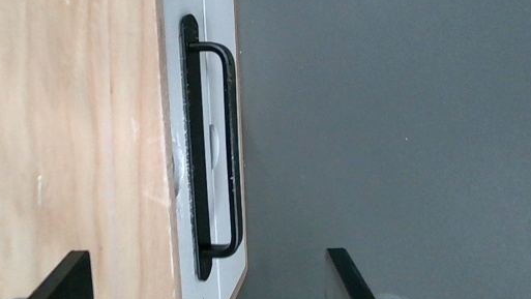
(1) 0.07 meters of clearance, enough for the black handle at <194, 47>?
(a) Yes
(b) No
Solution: a
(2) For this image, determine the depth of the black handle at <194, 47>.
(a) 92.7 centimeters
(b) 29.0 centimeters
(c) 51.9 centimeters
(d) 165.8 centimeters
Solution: b
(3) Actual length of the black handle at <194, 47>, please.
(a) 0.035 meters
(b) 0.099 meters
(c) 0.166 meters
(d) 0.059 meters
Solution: c
